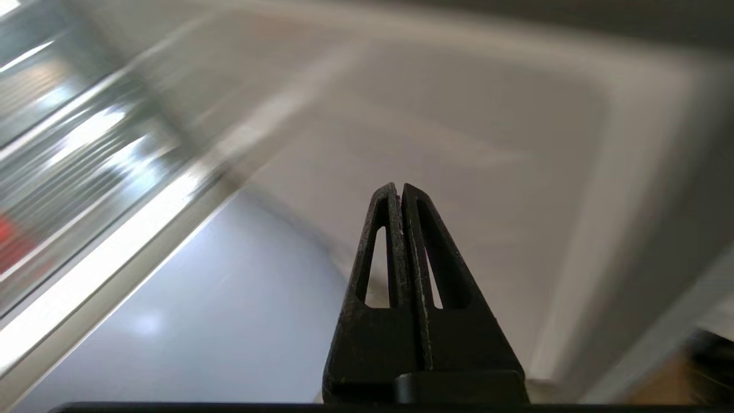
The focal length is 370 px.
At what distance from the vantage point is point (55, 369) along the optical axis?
52.0 cm

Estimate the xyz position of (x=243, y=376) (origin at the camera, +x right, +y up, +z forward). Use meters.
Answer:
(-0.283, -0.381, 0.831)

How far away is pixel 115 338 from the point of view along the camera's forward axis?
570mm

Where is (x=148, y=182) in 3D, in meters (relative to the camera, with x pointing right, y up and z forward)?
(-0.347, 0.040, 0.580)

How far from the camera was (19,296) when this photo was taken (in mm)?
522

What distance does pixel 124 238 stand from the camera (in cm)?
58.4

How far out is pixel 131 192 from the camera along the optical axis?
58.3cm

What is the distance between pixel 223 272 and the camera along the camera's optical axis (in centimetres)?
68.1

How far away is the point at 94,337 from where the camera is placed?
0.544 metres

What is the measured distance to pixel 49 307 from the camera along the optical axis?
1.789 ft

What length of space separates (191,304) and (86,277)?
0.534ft

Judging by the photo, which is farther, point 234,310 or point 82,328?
point 234,310

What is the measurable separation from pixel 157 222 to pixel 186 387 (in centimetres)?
34.4

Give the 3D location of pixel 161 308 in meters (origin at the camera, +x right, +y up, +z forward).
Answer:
(-0.344, -0.168, 0.611)

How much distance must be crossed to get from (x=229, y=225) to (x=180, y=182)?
0.352ft

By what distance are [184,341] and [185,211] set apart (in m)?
0.246

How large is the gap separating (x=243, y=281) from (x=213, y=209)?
6.93 inches

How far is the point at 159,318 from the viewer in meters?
0.616

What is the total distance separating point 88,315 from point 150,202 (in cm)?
18.9
